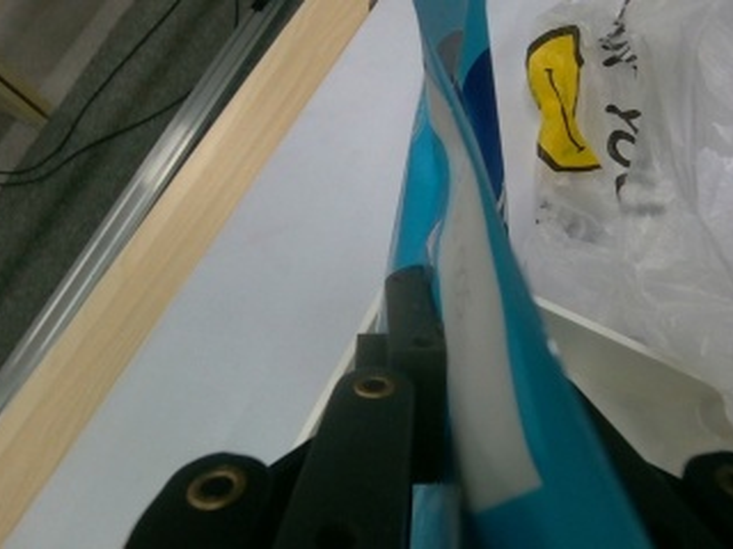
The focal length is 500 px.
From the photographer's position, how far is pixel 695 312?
213mm

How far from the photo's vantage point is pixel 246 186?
41.9 cm

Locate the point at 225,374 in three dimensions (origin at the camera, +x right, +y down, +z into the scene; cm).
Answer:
(-9.8, 7.0, 35.1)

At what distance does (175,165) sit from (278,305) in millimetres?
1002

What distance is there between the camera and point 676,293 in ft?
0.72

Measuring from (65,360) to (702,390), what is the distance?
429 mm

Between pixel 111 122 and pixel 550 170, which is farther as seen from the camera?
pixel 111 122

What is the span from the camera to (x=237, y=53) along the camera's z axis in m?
1.33

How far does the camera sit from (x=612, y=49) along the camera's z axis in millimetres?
298

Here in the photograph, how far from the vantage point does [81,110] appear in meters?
1.33

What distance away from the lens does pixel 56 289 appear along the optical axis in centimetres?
116.4

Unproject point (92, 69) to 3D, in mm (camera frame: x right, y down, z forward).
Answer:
(-752, -564, 1379)

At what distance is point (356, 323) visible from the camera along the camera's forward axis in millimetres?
348

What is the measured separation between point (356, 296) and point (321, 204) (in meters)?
0.08

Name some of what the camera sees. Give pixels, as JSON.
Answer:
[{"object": "pouch", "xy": [468, 284]}]

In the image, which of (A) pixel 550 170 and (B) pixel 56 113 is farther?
(B) pixel 56 113

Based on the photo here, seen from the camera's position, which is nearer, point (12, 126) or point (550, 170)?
point (550, 170)

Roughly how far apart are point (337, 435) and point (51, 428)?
15.77 inches
